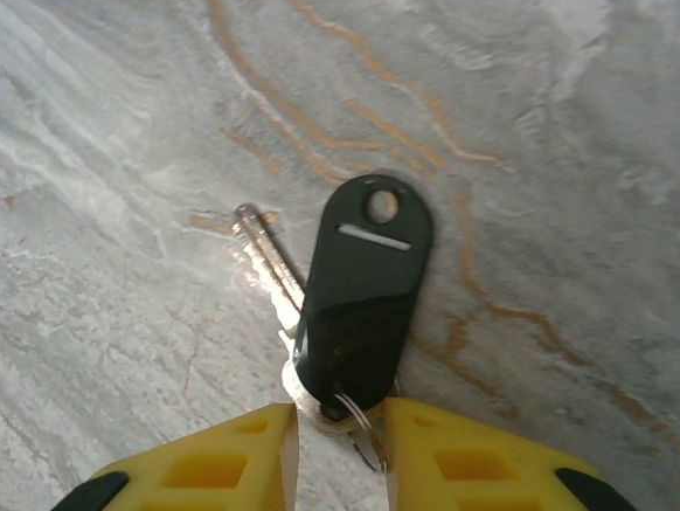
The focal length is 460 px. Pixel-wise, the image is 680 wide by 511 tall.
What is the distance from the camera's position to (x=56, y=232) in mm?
124

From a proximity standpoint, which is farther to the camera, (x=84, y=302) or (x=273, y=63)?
(x=84, y=302)

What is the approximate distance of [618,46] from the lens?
0.069 m

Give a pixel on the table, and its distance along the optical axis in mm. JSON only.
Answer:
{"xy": [568, 109], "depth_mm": 73}

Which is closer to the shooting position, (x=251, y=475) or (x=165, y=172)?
(x=251, y=475)

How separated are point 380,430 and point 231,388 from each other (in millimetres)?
38

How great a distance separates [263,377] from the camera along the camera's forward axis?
0.107 metres

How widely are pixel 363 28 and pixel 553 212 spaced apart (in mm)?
47

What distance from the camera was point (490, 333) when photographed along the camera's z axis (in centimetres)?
8.5

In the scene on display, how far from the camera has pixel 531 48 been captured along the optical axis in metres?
0.073

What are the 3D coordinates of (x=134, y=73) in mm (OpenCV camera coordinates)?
(-47, -42, 104)

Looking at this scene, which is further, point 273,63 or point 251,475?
point 273,63

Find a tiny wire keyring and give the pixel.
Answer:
(360, 413)

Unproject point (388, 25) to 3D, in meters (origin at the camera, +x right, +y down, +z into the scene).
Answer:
(0.009, -0.041, 0.081)

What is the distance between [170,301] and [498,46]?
0.091m

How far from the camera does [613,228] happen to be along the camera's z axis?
0.242 feet

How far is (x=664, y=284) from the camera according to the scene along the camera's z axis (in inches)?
2.86

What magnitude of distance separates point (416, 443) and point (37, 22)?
13.1 cm

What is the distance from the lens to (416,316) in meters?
0.090
